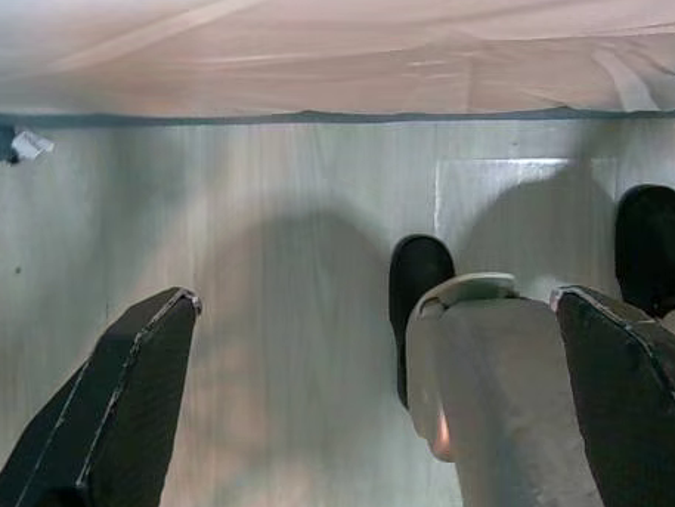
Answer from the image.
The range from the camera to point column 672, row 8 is 8.8 inches.
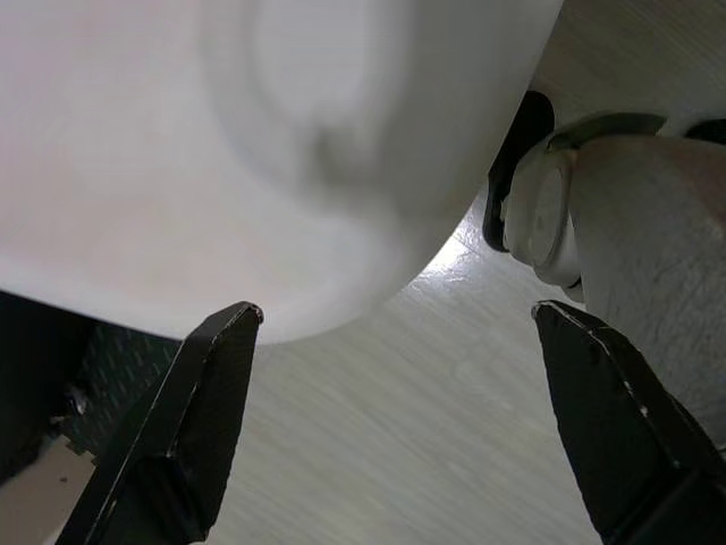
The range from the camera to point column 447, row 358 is 25.1 inches.
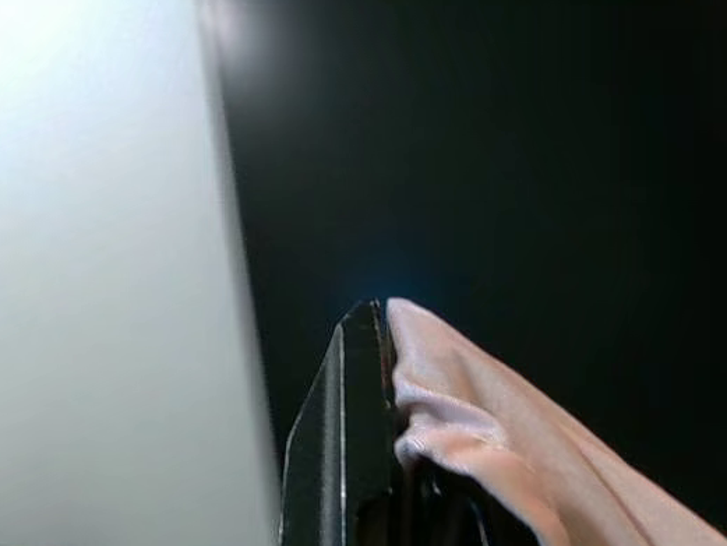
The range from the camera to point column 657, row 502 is 3.1 inches.
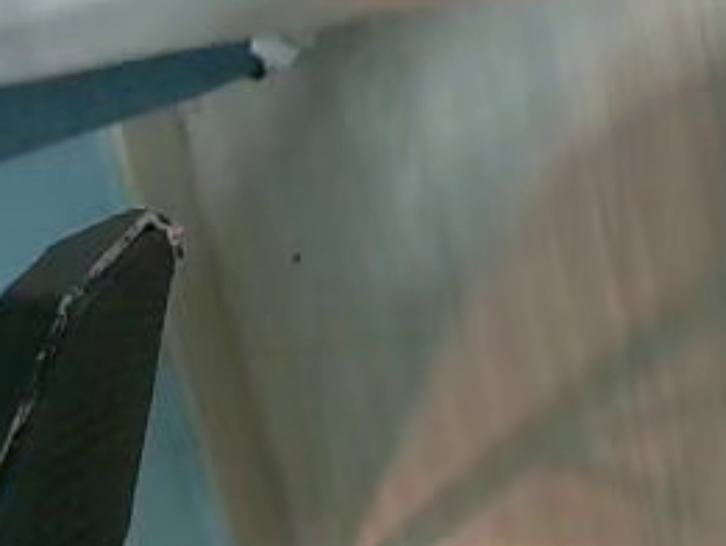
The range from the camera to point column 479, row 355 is 29.8 inches.
